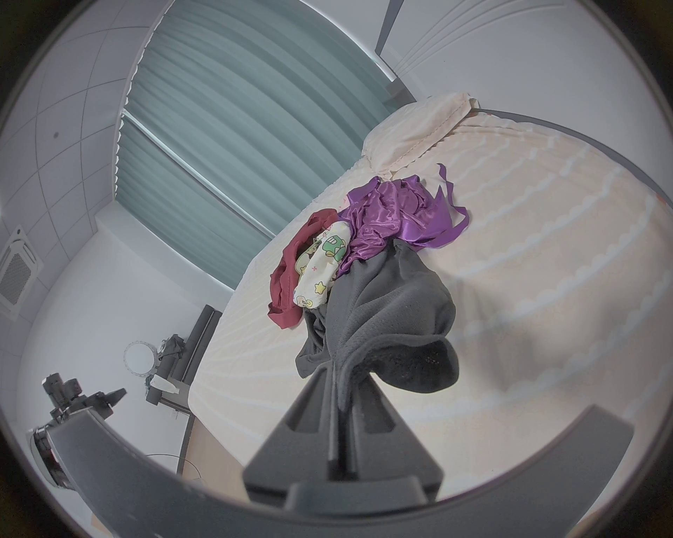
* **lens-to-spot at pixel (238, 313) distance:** 99 cm
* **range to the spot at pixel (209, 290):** 255 cm
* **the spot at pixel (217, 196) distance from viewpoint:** 166 cm
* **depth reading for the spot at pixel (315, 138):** 126 cm
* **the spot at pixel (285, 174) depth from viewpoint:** 149 cm
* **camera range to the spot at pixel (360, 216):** 37 cm
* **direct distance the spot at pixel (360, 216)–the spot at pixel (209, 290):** 306 cm
